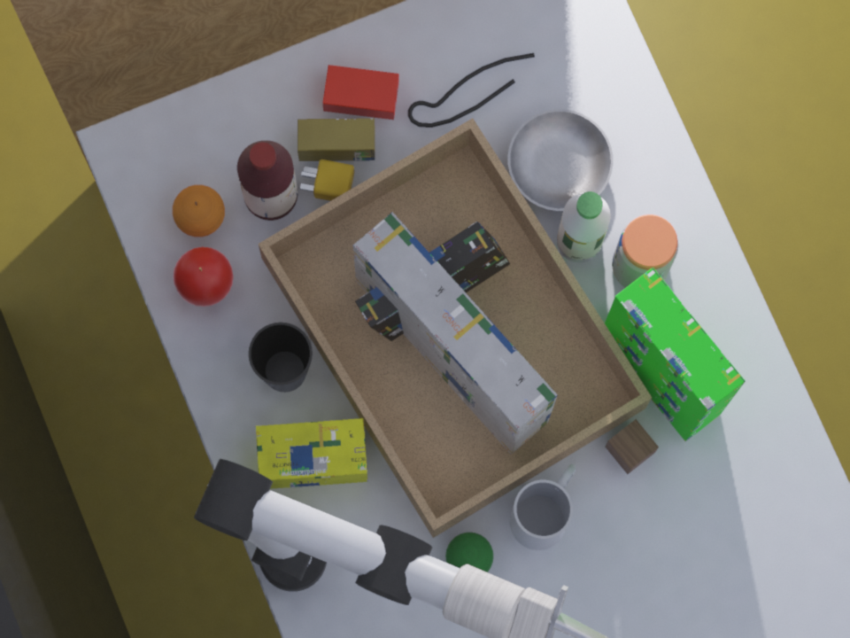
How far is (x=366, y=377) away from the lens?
288.9cm

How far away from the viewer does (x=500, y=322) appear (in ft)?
9.529

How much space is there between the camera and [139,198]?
9.634 ft

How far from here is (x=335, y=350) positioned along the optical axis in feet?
9.500

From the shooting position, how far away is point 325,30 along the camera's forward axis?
3359 mm

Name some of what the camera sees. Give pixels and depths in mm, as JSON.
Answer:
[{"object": "jar", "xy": [645, 249], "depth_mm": 2800}]

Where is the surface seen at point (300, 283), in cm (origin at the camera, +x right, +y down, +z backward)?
(-15.1, -4.2, -291.2)

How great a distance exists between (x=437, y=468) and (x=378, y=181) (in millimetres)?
350

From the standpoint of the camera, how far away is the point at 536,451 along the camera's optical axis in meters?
2.871

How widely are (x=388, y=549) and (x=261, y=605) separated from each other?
102.9 centimetres

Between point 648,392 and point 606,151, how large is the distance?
0.315m

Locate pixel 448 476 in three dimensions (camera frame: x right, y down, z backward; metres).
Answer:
(0.028, 0.188, -2.864)

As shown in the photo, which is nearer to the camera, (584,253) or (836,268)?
(584,253)

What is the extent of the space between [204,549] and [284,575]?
2.714 feet

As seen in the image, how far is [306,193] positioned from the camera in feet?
9.644

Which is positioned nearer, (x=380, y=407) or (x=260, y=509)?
(x=260, y=509)

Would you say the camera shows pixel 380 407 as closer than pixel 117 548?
Yes

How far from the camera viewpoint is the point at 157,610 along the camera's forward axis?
3.503 m
